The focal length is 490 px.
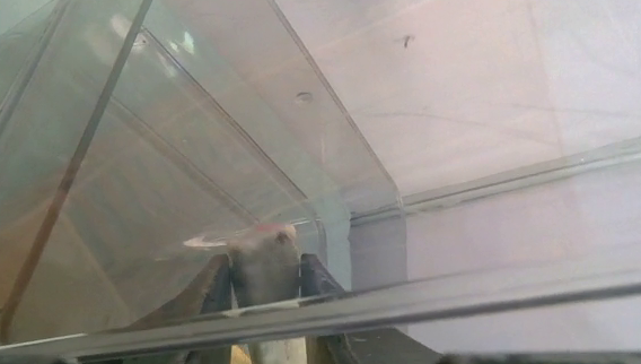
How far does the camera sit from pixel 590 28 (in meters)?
0.508

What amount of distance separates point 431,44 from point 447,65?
35mm

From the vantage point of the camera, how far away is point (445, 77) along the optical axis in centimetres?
55.5

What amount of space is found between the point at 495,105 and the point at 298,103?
1.253 feet

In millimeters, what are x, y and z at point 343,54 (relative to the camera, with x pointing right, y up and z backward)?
(23, 133, -526)

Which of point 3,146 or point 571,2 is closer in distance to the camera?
point 3,146

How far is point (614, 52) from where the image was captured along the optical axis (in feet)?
1.748

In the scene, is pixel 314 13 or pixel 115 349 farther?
pixel 314 13

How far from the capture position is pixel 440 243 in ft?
2.299

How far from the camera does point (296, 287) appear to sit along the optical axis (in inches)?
5.17

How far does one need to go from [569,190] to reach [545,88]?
166 millimetres

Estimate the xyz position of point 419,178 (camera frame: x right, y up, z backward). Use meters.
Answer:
(0.137, 0.004, -0.705)

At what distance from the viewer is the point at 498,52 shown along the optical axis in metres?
0.528

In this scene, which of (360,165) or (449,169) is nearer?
(360,165)

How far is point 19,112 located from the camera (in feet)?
0.504

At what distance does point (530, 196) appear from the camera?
682 millimetres

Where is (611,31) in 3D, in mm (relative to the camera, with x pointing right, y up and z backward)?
(282, 146, -510)

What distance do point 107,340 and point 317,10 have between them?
44.6cm

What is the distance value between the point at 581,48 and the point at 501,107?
10.1 cm

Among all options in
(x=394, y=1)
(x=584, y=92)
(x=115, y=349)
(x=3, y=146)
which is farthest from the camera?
(x=584, y=92)

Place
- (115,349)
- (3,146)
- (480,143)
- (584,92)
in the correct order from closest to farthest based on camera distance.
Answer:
1. (115,349)
2. (3,146)
3. (584,92)
4. (480,143)

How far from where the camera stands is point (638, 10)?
494mm

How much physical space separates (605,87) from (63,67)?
0.579m
